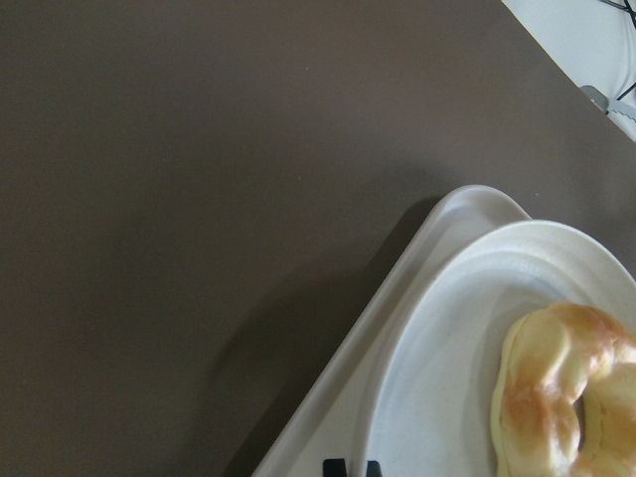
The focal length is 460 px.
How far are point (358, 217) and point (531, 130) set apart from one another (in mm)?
161

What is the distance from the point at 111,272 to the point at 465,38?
26.3cm

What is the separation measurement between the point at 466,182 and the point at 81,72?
0.213 meters

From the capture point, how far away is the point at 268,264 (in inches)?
8.62

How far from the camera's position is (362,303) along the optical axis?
9.25 inches

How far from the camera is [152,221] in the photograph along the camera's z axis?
0.201m

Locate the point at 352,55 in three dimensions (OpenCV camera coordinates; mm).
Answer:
(20, -108, 267)

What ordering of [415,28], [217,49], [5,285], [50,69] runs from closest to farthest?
[5,285], [50,69], [217,49], [415,28]

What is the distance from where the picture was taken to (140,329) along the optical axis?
0.626ft

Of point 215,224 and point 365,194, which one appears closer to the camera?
point 215,224

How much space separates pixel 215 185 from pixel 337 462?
0.130 metres

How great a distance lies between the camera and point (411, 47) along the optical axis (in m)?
0.286

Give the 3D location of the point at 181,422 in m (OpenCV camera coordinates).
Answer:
(-0.056, 0.074, 0.189)

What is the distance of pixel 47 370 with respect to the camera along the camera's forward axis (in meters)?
0.176

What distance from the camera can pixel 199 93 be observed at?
22.4 cm

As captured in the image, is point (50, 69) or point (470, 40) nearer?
point (50, 69)

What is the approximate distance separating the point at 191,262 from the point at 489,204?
178 millimetres

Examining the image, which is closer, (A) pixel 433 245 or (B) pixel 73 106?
(B) pixel 73 106

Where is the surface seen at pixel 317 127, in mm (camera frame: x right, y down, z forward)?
(-1, -61, 249)

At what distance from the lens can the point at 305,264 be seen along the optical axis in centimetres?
22.7

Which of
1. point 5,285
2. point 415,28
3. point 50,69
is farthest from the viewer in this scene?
point 415,28

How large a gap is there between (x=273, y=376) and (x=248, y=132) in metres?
0.119

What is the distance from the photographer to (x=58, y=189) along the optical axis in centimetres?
19.0
